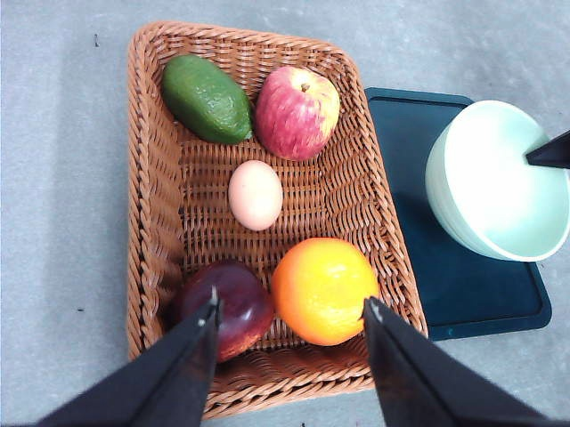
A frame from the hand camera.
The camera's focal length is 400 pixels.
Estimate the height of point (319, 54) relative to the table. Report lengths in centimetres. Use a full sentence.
Point (319, 54) is 5.9 cm above the table.
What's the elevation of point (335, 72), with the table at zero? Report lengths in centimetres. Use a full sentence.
Relative to the table, the height of point (335, 72) is 5.2 cm.
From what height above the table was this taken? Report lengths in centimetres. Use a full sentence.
The camera is 32.5 cm above the table.
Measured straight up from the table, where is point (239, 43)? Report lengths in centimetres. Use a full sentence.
Point (239, 43) is 5.8 cm above the table.
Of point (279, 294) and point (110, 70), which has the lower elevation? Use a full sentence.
Of point (279, 294) and point (110, 70), point (110, 70) is lower.
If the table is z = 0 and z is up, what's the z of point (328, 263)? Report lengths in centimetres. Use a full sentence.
Relative to the table, the height of point (328, 263) is 7.1 cm.
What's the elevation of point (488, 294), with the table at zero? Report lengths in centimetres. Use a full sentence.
Measured up from the table, point (488, 294) is at 0.0 cm.
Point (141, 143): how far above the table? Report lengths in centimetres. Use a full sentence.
Point (141, 143) is 6.5 cm above the table.
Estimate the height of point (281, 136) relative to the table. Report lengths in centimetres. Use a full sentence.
Relative to the table, the height of point (281, 136) is 5.6 cm.
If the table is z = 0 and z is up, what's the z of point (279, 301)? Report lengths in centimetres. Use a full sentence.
Measured up from the table, point (279, 301) is at 5.0 cm.
